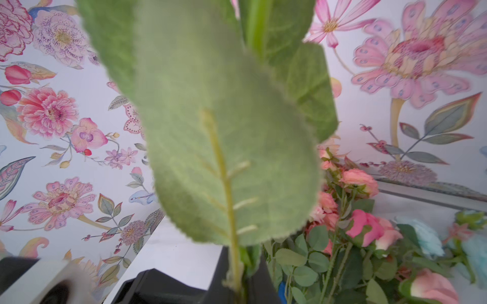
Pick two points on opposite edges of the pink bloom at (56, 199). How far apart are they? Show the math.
True span ≈ 11.7 cm
Endpoints: (48, 183), (66, 219)
Apparent span = √((66 - 48)² + (219 - 183)²) = 40 px
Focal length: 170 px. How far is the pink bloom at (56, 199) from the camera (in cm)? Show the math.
Distance from the camera = focal length × true span / apparent span = 170 × 11.7 / 40 = 49.7 cm
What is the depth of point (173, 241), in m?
0.592
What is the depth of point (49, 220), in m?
0.506
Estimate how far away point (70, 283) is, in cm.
11.1
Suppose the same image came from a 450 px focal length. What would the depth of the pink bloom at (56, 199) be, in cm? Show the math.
Distance from the camera = focal length × true span / apparent span = 450 × 11.7 / 40 = 131.6 cm
